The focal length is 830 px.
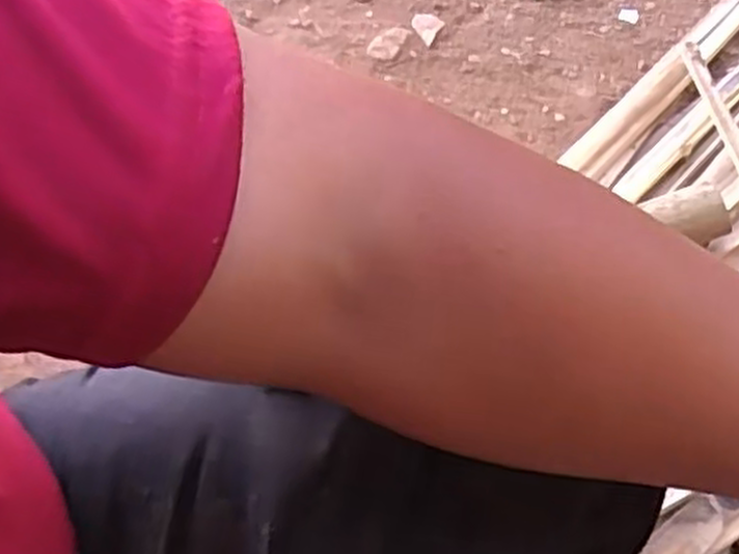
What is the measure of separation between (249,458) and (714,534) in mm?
439

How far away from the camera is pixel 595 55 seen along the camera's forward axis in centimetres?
106.2

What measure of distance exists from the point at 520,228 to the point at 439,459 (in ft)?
0.412

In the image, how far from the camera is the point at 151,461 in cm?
37.9

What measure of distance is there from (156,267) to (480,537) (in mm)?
185

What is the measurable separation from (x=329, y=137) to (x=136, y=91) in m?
0.050

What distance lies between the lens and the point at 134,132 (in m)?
0.216

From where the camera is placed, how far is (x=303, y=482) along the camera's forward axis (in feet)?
1.132

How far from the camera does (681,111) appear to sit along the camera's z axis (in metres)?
0.927

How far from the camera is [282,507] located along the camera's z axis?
13.66 inches

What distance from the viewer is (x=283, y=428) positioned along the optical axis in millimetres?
351

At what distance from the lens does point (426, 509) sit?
0.338 m

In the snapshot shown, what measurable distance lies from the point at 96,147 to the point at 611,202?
153 mm

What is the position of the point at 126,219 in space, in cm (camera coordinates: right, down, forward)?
(-5.7, -1.5, 21.8)

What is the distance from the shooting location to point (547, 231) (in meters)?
0.244

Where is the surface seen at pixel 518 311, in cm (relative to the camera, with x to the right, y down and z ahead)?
(4.5, 1.0, 24.8)

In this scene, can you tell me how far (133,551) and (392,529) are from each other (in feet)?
0.341

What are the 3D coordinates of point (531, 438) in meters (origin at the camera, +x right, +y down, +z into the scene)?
(0.055, 0.052, 0.278)
